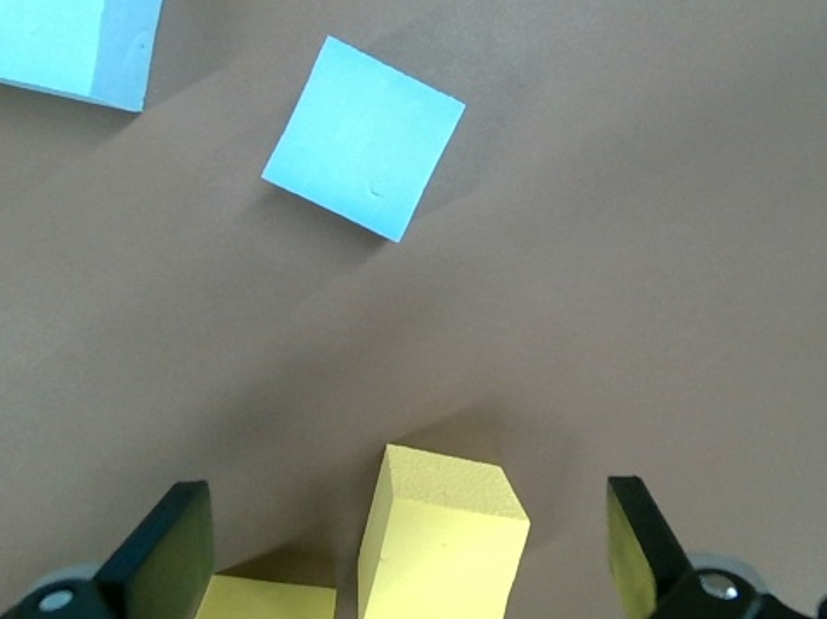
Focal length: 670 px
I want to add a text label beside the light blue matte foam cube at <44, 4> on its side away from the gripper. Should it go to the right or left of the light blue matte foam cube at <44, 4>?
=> left
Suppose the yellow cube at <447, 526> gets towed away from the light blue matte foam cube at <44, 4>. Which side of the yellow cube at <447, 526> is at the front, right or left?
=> right
